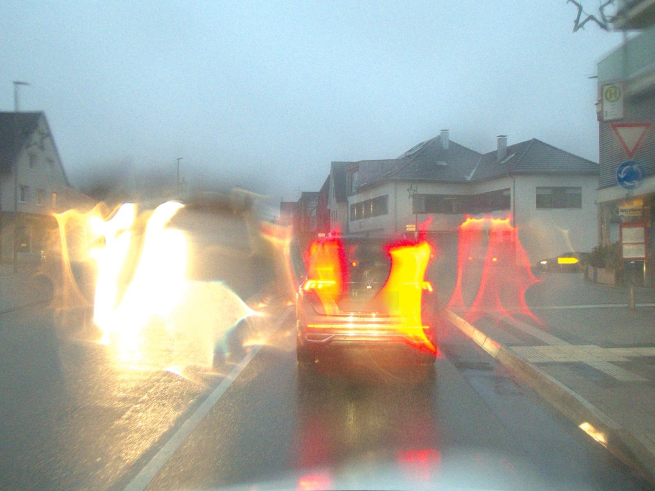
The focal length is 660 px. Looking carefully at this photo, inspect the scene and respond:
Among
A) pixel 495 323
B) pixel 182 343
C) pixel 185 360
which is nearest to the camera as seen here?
pixel 185 360

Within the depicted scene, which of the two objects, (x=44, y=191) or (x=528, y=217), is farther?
(x=44, y=191)

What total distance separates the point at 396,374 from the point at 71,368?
3.80 meters

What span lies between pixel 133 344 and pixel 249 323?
297 centimetres

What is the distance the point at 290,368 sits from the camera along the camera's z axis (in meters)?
8.06

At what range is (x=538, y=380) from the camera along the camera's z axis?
7.25 metres

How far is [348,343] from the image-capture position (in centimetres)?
765

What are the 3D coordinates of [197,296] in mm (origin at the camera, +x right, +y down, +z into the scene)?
(-3549, 1316, 18296)

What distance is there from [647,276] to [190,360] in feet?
60.4

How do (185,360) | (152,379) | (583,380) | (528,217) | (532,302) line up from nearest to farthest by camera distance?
(583,380) < (152,379) < (185,360) < (532,302) < (528,217)

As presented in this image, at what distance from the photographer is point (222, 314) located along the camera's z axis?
1367cm

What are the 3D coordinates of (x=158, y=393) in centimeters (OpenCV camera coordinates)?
(-172, 144, 684)

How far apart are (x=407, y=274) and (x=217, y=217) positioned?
356 inches

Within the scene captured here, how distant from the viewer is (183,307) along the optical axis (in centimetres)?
1524

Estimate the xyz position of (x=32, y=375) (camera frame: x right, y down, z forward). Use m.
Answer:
(-3.36, 1.42, 7.70)

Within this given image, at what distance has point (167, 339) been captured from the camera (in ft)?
33.7

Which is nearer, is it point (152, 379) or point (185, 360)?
point (152, 379)

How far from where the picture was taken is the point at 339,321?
7664mm

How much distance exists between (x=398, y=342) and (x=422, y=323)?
0.36m

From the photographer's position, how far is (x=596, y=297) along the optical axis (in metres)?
16.0

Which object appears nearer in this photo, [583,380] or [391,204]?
[583,380]

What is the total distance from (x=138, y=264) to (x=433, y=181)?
37.1 metres

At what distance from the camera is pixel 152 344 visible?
31.7 feet
